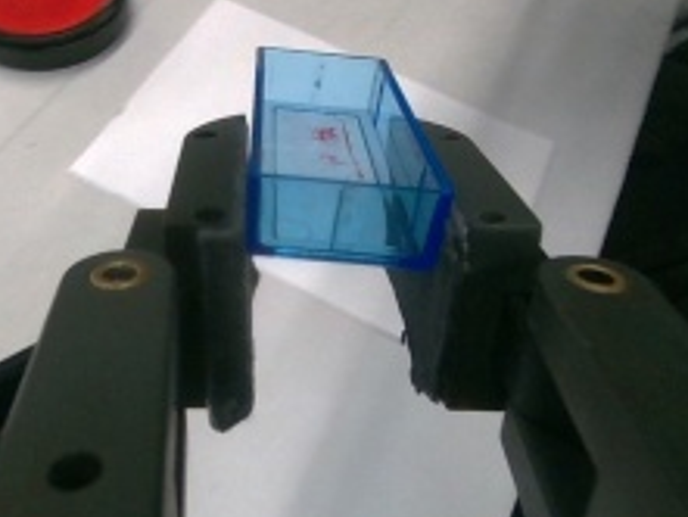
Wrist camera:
Identify whichever of the surface at [26, 263] and the surface at [119, 7] lies farther from the camera. Tell me briefly.
The surface at [119, 7].
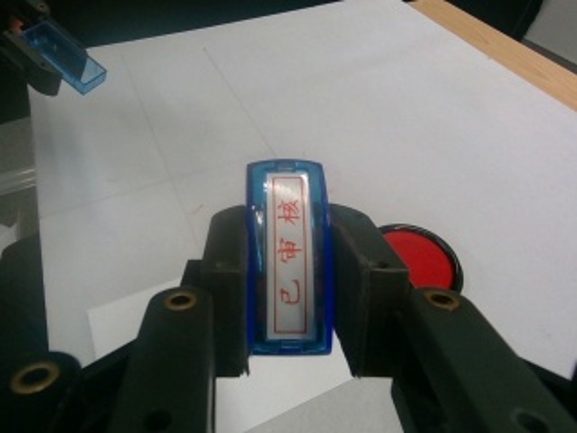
Identify whichever of the surface at [323, 316] and the surface at [8, 179] lies farther from the camera. Tell me briefly.
The surface at [8, 179].
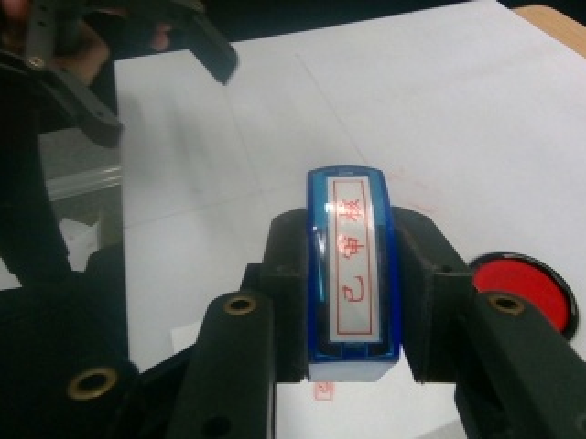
Identify whichever of the surface at [224, 311] and the surface at [235, 139] lies farther from the camera. Tell me briefly.
The surface at [235, 139].
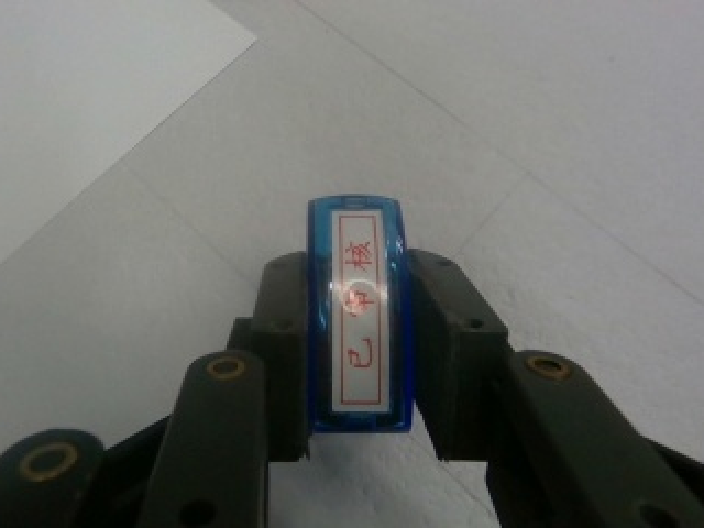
Identify whichever of the blue stamp at [359, 315] and the surface at [685, 179] lies farther from the camera. Tell me briefly.
The surface at [685, 179].
